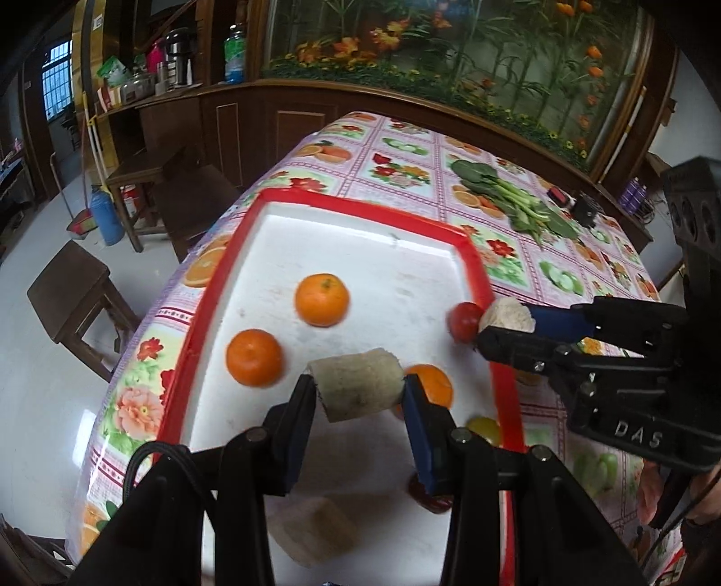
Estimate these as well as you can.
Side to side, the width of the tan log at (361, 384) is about 3.7 cm.
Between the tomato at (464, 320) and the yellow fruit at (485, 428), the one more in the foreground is the yellow fruit.
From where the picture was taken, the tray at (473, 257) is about 23.6 cm away.
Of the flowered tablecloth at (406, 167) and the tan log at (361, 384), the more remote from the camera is the flowered tablecloth.
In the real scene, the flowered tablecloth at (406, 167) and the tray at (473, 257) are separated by 22.2 cm, point to point.
